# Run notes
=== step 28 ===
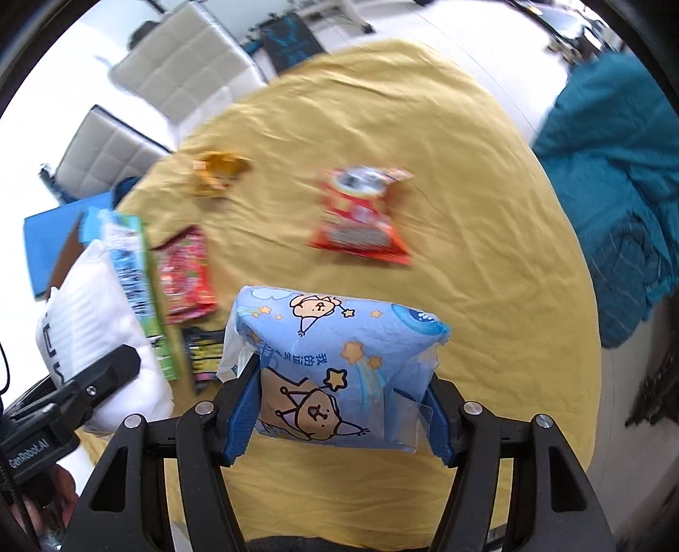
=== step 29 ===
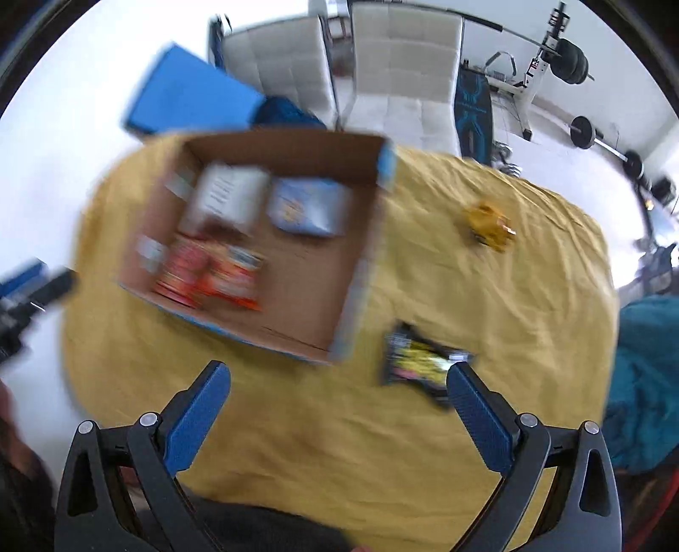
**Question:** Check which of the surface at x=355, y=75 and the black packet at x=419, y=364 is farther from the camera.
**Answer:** The surface at x=355, y=75 is deeper.

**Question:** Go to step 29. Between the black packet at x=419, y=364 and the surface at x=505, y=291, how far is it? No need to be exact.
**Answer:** Estimated: 17 centimeters.

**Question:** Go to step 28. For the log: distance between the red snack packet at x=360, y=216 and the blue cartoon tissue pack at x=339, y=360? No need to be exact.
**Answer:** roughly 14 centimeters

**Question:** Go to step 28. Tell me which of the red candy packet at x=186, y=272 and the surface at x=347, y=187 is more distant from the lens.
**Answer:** The red candy packet at x=186, y=272, it's more distant.

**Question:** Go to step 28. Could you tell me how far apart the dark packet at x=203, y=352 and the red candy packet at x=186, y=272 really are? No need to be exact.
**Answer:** That's roughly 9 centimeters.

